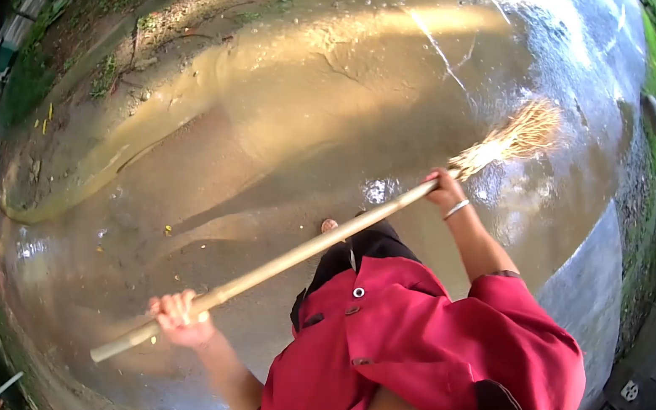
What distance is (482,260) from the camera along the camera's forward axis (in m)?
0.395

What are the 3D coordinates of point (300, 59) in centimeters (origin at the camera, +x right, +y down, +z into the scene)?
(-15.6, -80.3, 127.1)

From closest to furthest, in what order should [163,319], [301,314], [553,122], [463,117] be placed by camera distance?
1. [163,319]
2. [301,314]
3. [553,122]
4. [463,117]

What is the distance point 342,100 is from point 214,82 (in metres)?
0.752

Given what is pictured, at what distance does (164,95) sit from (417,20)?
164.5 cm

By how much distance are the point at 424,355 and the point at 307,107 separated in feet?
4.158

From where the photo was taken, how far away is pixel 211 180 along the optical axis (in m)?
1.299

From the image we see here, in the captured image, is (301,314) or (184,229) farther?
(184,229)

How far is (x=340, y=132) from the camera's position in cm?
128.3

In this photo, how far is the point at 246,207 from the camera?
1313 millimetres

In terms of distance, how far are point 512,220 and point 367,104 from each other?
1.122 meters

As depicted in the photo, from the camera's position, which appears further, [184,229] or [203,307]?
[184,229]

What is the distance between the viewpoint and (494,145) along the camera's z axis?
70.3 cm

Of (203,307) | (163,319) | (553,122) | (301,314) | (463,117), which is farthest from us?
(463,117)

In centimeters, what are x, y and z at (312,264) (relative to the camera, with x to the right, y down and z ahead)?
(-8.5, 30.9, 134.2)

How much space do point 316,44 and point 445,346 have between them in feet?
4.917

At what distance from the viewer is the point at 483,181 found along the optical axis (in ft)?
4.369

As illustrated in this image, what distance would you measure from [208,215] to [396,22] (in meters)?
1.582

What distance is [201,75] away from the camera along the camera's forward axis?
127.9 cm

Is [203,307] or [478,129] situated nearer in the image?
[203,307]

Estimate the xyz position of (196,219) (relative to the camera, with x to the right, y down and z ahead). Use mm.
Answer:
(-741, 72, 1324)

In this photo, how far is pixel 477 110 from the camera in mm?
1307

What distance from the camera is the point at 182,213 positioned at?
1313 mm
